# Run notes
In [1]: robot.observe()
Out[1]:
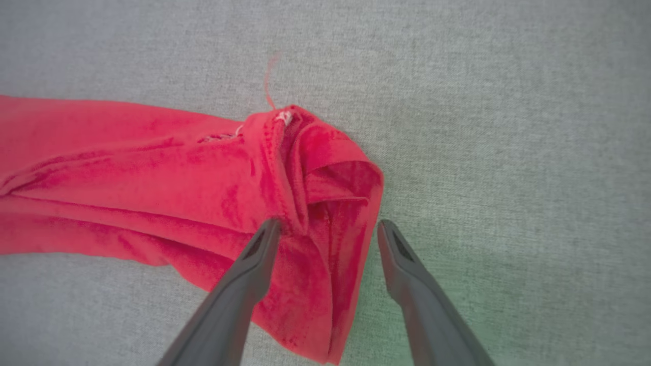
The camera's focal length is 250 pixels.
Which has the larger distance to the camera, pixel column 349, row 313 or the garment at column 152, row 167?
The garment at column 152, row 167.
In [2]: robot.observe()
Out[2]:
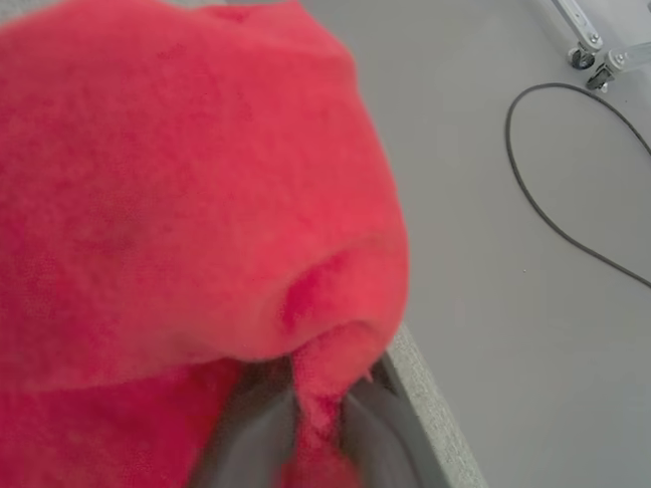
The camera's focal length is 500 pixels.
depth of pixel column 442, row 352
Around 502 millimetres.
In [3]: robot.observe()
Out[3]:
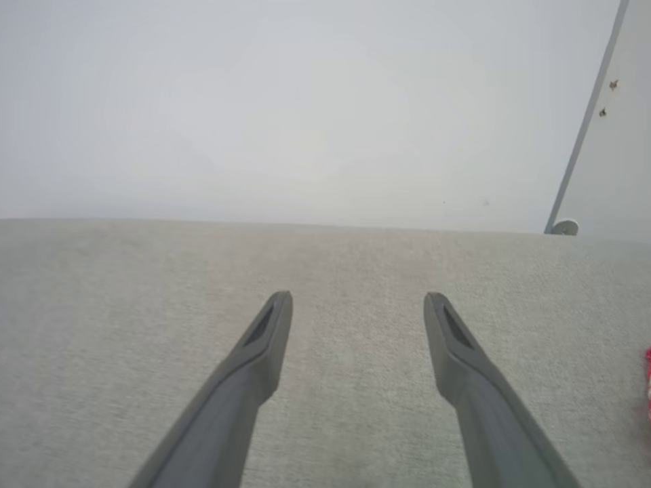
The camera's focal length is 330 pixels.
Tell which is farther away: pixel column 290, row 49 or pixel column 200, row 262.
Pixel column 290, row 49.
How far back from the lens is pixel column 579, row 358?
Around 203 millimetres.
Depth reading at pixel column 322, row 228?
Around 405 millimetres.
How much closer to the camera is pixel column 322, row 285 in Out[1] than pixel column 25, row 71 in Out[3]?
448 millimetres.
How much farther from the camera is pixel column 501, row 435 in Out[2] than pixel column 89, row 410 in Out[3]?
271 millimetres.
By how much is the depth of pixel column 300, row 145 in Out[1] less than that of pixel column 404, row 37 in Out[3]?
312 millimetres.
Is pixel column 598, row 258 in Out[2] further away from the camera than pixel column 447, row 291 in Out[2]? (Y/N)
Y.
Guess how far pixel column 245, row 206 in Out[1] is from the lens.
Around 124 millimetres.
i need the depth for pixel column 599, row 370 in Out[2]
Around 543 millimetres.
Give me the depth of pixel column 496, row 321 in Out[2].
Around 531 millimetres.
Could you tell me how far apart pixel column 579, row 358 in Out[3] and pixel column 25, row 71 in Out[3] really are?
Around 822 millimetres.
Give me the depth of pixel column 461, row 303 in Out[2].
Around 527 millimetres.
